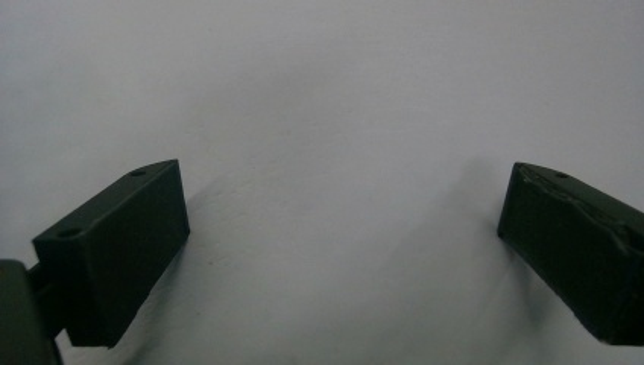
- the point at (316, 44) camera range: 5.1 inches
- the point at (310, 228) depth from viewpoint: 3.9 inches
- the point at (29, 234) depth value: 3.8 inches
